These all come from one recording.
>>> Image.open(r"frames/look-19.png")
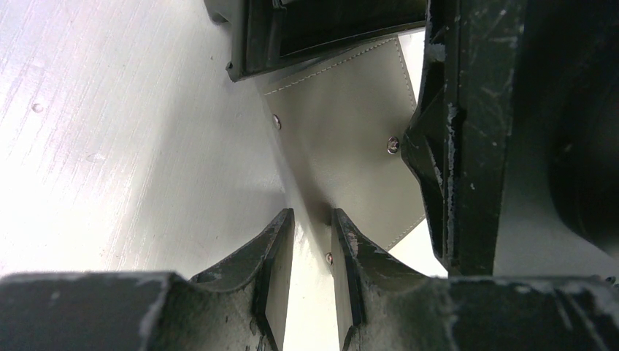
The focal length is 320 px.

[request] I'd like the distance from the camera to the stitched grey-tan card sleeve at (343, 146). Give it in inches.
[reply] 6.0 inches
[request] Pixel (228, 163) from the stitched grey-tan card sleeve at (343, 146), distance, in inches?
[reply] 2.1 inches
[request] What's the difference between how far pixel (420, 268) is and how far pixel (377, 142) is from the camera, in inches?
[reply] 2.1 inches
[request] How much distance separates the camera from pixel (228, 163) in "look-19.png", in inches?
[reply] 5.3 inches
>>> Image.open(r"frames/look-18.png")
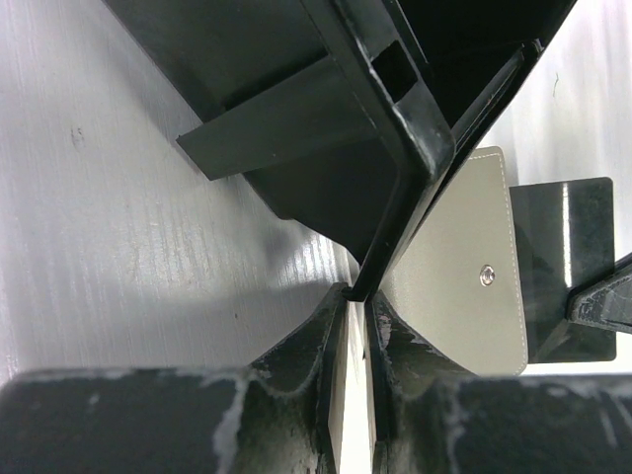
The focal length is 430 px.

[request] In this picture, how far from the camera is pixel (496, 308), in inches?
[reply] 6.5 inches
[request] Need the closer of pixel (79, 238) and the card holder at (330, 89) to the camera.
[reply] The card holder at (330, 89)
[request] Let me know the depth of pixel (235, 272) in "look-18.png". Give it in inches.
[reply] 5.1 inches
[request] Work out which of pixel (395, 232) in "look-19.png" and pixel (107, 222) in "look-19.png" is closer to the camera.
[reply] Pixel (107, 222) in "look-19.png"
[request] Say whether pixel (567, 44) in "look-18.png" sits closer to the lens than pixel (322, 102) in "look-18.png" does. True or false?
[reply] False
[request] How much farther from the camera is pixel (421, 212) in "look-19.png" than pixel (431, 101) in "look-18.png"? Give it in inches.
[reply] 4.5 inches
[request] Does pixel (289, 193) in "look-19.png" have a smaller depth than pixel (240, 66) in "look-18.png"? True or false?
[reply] False
